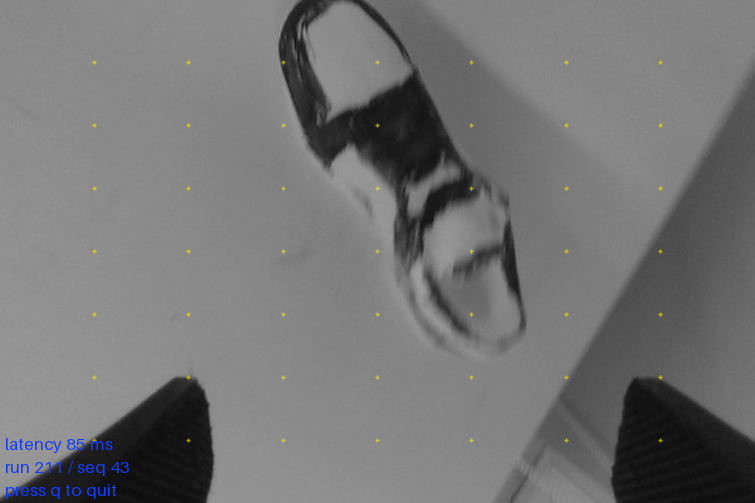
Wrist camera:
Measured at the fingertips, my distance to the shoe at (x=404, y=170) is 14.1 centimeters.
